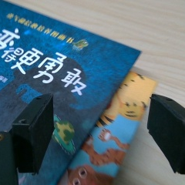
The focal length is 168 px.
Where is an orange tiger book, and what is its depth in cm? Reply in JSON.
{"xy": [114, 131], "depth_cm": 12.3}
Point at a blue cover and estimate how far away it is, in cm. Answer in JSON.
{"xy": [17, 77], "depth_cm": 13.6}
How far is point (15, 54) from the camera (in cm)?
16.0
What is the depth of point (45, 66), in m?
0.147
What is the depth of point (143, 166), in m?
0.138
